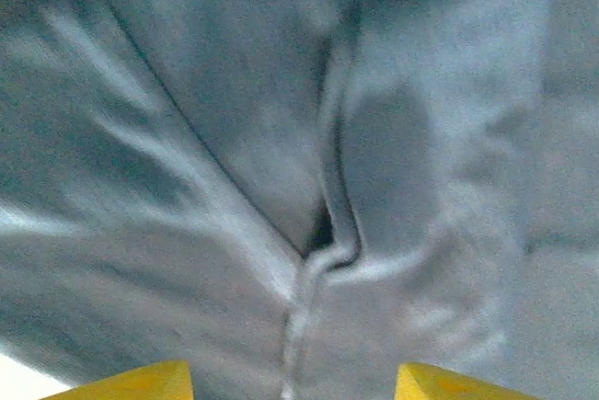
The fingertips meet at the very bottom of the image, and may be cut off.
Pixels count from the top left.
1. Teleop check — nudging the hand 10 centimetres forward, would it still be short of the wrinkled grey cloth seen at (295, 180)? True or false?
False.
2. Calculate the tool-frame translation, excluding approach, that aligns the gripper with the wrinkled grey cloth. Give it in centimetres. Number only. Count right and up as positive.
[0.0, 2.4]
